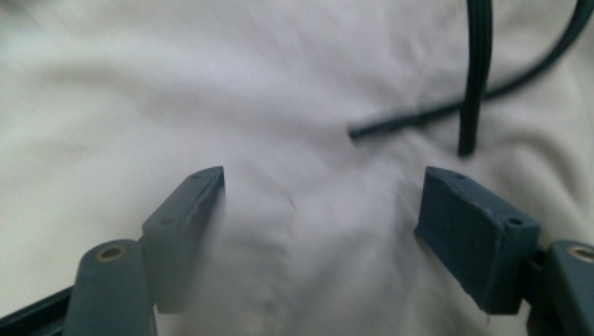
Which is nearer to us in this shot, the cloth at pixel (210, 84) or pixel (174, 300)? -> Pixel (174, 300).
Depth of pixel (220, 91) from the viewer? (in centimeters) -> 13.5 cm.
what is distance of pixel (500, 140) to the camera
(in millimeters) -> 120 mm.
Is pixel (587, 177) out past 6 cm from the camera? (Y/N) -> Y.
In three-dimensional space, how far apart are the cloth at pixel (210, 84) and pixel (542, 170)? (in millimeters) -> 139 mm.
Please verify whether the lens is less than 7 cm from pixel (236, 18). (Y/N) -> N.
